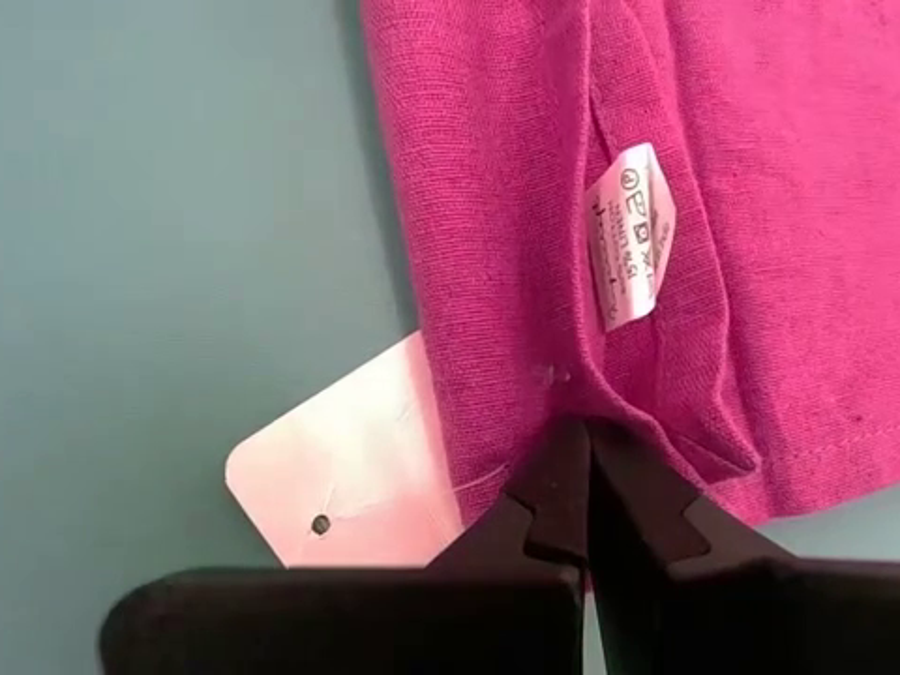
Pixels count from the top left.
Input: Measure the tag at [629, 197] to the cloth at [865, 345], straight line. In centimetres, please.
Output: 6.7 cm
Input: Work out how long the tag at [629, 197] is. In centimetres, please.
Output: 3.5 cm
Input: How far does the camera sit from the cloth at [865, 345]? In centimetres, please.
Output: 14.0 cm
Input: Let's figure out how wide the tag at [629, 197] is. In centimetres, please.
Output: 1.8 cm
